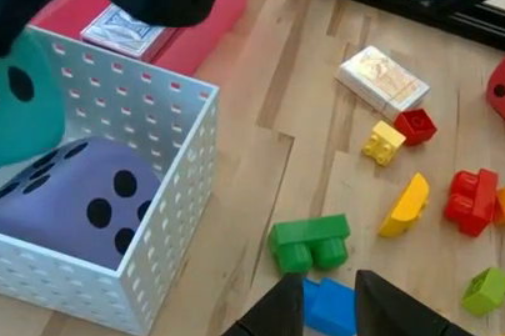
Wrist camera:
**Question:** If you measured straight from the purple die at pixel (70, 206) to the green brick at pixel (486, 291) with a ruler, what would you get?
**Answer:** 0.313 meters

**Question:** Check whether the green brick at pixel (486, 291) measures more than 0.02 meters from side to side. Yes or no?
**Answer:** yes

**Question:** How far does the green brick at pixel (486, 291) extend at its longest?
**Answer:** 0.045 meters

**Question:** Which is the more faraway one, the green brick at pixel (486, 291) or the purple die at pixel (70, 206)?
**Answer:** the green brick

